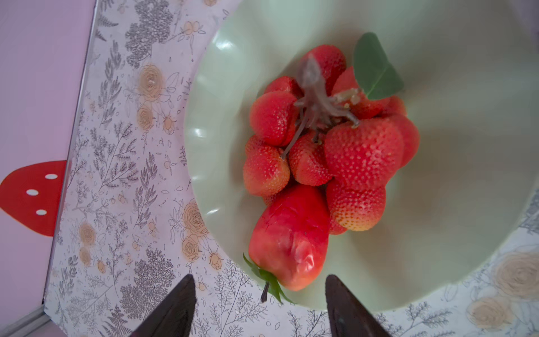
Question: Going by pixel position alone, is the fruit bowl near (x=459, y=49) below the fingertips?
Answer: no

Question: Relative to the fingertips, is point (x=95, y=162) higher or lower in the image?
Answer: higher

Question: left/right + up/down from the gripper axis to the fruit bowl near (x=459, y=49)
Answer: 0.110 m right; 0.099 m up

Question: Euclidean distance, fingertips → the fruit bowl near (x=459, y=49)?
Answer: 0.159 m

